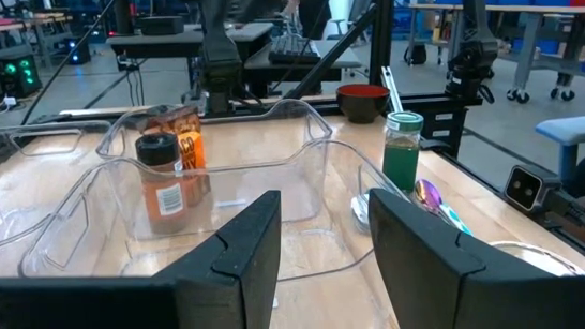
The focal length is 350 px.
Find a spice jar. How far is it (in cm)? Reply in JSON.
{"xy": [156, 147], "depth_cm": 36.1}
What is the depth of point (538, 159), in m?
2.220
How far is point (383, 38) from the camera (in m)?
0.756
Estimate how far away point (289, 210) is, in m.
0.417
